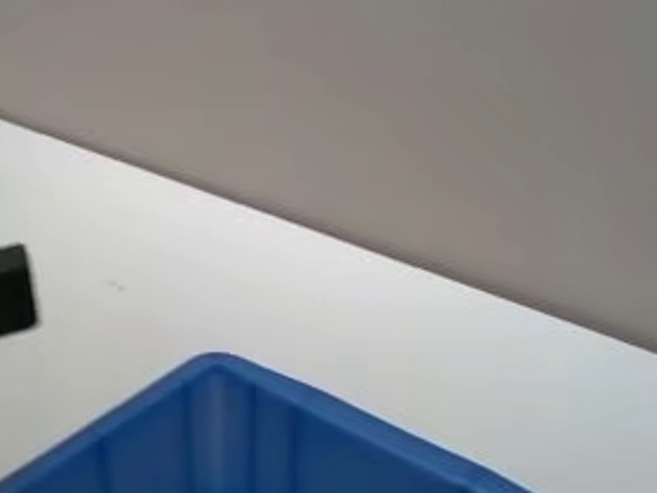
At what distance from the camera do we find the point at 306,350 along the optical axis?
0.511 m

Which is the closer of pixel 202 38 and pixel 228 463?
pixel 228 463

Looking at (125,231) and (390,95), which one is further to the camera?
(125,231)

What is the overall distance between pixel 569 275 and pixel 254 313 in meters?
0.185

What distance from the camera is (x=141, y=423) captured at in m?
0.348

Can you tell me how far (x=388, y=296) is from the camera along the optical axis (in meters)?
0.562

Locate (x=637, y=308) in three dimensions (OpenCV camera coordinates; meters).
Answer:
(0.173, 0.036, 0.533)

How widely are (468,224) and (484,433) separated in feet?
0.524

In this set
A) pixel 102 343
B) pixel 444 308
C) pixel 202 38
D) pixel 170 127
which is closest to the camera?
pixel 102 343

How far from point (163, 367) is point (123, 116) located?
11.55 inches

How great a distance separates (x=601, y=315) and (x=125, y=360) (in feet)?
0.902

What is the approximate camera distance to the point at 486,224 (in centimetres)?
57.0

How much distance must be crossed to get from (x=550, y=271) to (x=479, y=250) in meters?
0.046

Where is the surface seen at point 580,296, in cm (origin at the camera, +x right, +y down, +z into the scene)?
(14.7, 3.0, 55.1)

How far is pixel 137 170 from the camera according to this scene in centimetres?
70.6

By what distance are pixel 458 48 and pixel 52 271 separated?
281mm

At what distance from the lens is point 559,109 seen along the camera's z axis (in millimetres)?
520

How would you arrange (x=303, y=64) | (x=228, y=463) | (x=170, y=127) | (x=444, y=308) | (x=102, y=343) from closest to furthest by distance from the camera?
(x=228, y=463) < (x=102, y=343) < (x=444, y=308) < (x=303, y=64) < (x=170, y=127)

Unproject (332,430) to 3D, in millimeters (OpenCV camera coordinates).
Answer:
(1, 71, 350)

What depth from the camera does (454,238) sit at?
0.587 metres

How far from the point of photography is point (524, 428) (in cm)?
46.3

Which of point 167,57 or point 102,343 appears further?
point 167,57

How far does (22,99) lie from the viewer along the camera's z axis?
792mm
